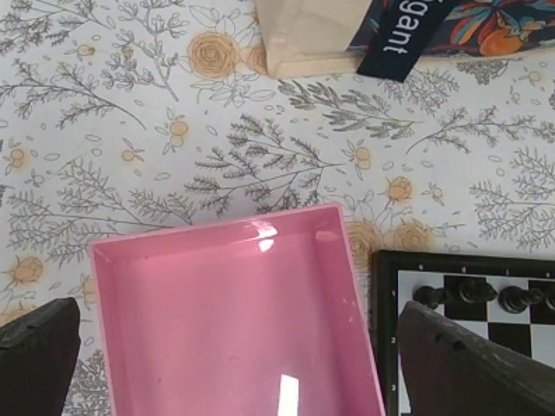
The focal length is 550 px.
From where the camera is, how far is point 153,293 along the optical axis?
1.202ft

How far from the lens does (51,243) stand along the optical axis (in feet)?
1.209

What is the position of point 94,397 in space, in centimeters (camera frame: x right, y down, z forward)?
(-12.1, 12.5, 34.7)

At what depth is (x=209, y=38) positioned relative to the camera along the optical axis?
427mm

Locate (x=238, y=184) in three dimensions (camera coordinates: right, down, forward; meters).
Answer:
(-0.029, -0.017, 0.400)

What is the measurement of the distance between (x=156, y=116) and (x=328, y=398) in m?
0.236

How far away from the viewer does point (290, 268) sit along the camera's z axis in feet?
1.268

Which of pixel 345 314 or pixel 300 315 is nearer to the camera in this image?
pixel 345 314

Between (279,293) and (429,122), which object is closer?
(279,293)

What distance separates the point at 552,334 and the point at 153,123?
1.057 feet

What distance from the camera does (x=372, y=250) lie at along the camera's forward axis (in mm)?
402

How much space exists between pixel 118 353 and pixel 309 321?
0.131 metres

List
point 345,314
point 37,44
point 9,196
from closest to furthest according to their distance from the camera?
point 345,314 < point 9,196 < point 37,44

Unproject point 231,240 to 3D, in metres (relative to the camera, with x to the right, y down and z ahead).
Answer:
(-0.032, 0.023, 0.377)

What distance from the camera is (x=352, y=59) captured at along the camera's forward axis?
428 mm

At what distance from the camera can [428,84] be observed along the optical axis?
445 millimetres

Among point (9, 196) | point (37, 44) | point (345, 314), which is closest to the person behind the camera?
point (345, 314)

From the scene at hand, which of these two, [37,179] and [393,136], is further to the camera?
[393,136]

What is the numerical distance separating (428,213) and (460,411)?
327mm

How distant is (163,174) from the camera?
393mm

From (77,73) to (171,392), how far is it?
0.242m

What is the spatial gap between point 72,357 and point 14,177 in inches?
10.85

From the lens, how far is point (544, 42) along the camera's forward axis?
39.0cm
